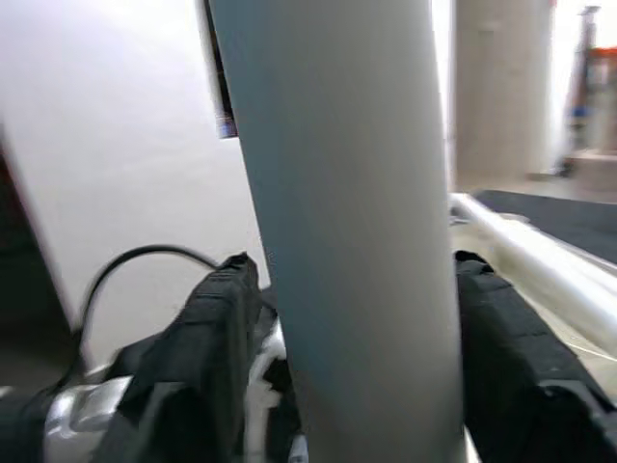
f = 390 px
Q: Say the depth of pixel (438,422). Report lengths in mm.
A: 69 millimeters
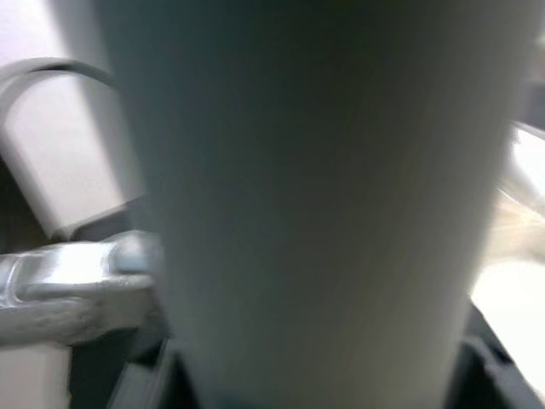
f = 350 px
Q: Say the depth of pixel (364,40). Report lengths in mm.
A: 42 millimeters
